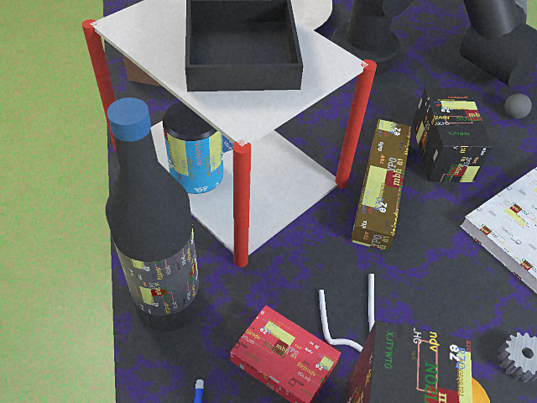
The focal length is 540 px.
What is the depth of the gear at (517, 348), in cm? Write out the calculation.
Physical span ≈ 5.0 cm
Edge pixels: (517, 332), (517, 379)
Apparent span = 379 - 332 = 47 px
Distance = focal length * physical span / apparent span = 540 * 5.0 / 47 = 57.4 cm
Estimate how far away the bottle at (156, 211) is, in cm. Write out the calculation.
Physical span ≈ 7.3 cm
Edge pixels: (109, 226), (189, 201)
Apparent span = sqrt((189 - 109)^2 + (226 - 201)^2) = 84 px
Distance = focal length * physical span / apparent span = 540 * 7.3 / 84 = 46.9 cm
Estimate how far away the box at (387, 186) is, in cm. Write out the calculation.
Physical span ≈ 5.0 cm
Edge pixels: (364, 181), (401, 189)
Apparent span = sqrt((401 - 364)^2 + (189 - 181)^2) = 38 px
Distance = focal length * physical span / apparent span = 540 * 5.0 / 38 = 71.1 cm
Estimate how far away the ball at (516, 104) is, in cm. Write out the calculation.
Physical span ≈ 3.9 cm
Edge pixels: (509, 97), (526, 115)
Apparent span = sqrt((526 - 509)^2 + (115 - 97)^2) = 25 px
Distance = focal length * physical span / apparent span = 540 * 3.9 / 25 = 84.2 cm
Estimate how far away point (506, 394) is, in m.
0.586
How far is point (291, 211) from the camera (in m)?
0.721
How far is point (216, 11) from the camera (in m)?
0.621
